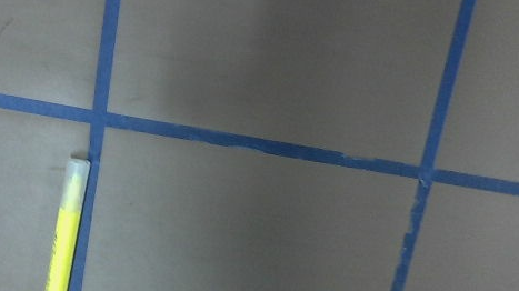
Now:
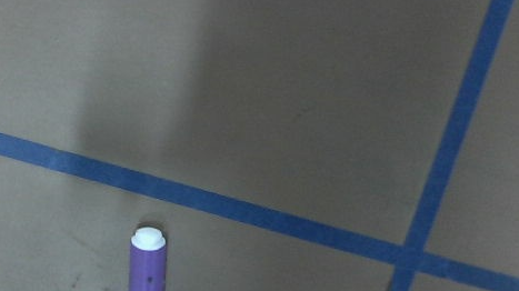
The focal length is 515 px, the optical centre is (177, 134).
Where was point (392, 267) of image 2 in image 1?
[89, 124]
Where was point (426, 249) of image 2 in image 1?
[108, 110]
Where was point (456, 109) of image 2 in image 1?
[106, 12]
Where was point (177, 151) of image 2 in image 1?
out of view
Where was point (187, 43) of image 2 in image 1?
out of view
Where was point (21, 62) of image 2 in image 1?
out of view
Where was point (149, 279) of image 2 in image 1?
out of view
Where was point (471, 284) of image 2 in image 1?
[145, 131]
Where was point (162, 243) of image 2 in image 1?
out of view
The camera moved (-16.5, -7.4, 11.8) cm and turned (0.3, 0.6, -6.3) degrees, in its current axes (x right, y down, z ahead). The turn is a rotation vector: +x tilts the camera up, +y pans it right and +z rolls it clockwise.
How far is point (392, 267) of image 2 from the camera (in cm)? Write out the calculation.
Match in image 1: (89, 124)
Lens distortion: small
With the camera's turn undone = (89, 124) rotated by (-0.3, -0.6, 6.3) degrees = (85, 117)
Disparity in x = 85 - 392 = -307 px
Pixels from centre = 85 - 177 = -92 px
Depth = (focal length * move right - pixels from centre * move ahead) / disparity = (515 * (-16.5) - (-92) * 11.8) / (-307) = (-8497.5 - (-1085.6)) / (-307) = -7411.9 / (-307) = 24.1 cm
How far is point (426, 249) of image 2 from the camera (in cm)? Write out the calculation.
Match in image 1: (108, 110)
Lens distortion: small
With the camera's turn undone = (108, 110) rotated by (-0.3, -0.6, 6.3) degrees = (105, 105)
Disparity in x = 105 - 426 = -321 px
Pixels from centre = 105 - 177 = -72 px
Depth = (focal length * move right - pixels from centre * move ahead) / disparity = (515 * (-16.5) - (-72) * 11.8) / (-321) = (-8497.5 - (-849.6)) / (-321) = -7647.9 / (-321) = 23.8 cm
